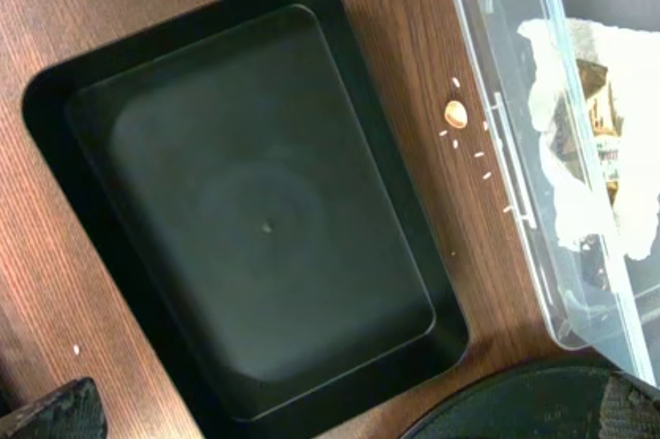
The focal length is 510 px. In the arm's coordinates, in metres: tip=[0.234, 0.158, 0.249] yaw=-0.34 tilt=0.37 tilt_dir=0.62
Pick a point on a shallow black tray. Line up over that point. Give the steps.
Shallow black tray: pixel (209, 128)
Going straight down, the gripper lands at: (273, 212)
Error right in the image ≈ -0.040 m
Error up in the image ≈ 0.055 m
Image right, in the arm's axes = (cos(yaw), sin(yaw)) = (cos(-0.34), sin(-0.34)) = (0.943, -0.333)
Image up, in the arm's axes = (-sin(yaw), cos(yaw)) = (0.333, 0.943)
Move = error right × image right + error up × image up = -0.040 × (0.943, -0.333) + 0.055 × (0.333, 0.943) = (-0.019, 0.065) m
Goal = tip + move = (0.234, 0.158) + (-0.019, 0.065) = (0.215, 0.223) m
Distance to move = √((-0.019)² + 0.065²) = 0.068 m
Lined up already (within 0.02 m)? 0.068 ≥ 0.02, so no
